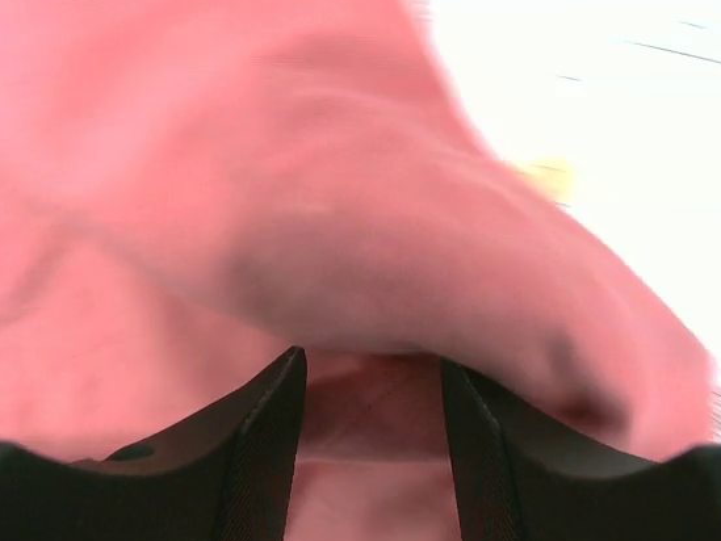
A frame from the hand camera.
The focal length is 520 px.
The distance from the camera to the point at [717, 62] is 0.142 m.
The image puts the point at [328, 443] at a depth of 0.159 m.
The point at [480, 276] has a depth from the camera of 0.131 m.
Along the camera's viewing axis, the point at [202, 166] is 0.155 m out.
